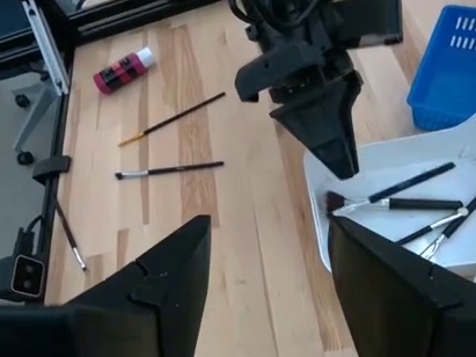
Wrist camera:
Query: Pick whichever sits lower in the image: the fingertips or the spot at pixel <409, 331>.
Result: In the image, the spot at pixel <409, 331> appears lower than the fingertips.
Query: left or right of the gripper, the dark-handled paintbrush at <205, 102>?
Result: I'd say left.
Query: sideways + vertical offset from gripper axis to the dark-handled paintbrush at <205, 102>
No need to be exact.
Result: Shift 5 cm to the left and 5 cm down.
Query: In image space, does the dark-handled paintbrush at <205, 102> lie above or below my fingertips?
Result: In the picture, the dark-handled paintbrush at <205, 102> is above the fingertips.
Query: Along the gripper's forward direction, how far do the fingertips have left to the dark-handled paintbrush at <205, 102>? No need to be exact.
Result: That'd be 44 cm.
